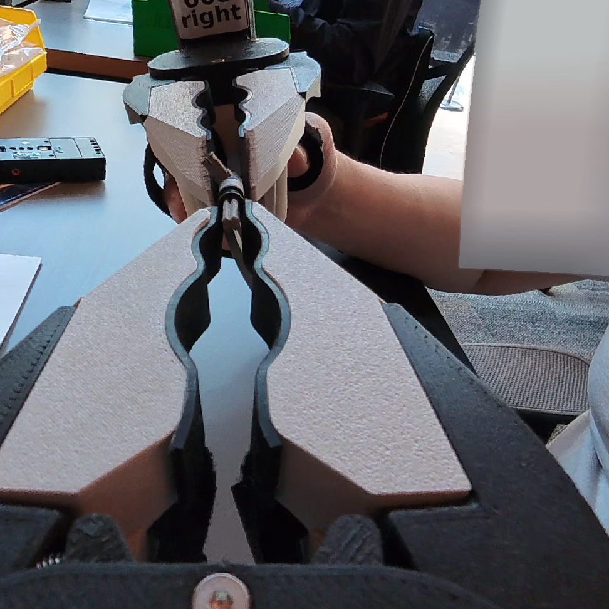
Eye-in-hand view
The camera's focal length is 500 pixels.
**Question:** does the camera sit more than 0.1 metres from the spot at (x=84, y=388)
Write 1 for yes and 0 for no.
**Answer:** 0

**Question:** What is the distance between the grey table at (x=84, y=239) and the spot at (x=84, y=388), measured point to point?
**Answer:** 36.7 centimetres.

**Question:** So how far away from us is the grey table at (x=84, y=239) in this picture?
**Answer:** 40.2 centimetres.

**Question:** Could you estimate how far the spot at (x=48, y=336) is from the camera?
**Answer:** 8.5 centimetres.

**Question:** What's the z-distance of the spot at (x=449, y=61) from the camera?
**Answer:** 127.4 centimetres.

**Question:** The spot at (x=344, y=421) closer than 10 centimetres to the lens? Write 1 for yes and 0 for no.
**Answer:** 1

